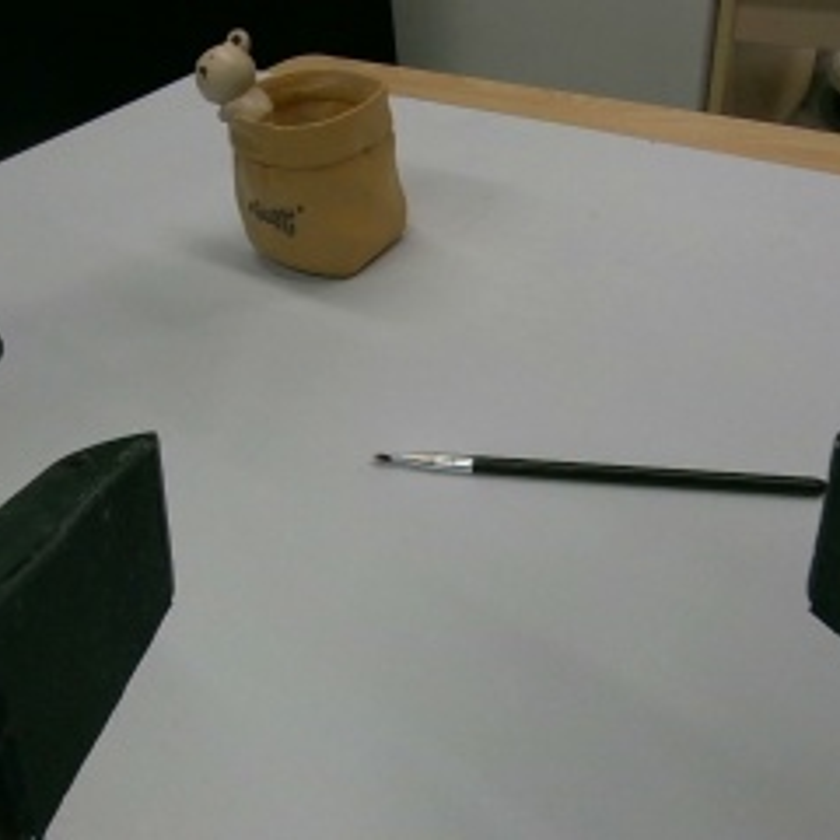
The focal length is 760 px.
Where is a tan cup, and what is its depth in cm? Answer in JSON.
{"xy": [323, 208], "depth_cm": 34.6}
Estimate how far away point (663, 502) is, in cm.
24.7
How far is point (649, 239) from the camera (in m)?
0.36
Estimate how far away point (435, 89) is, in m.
0.60
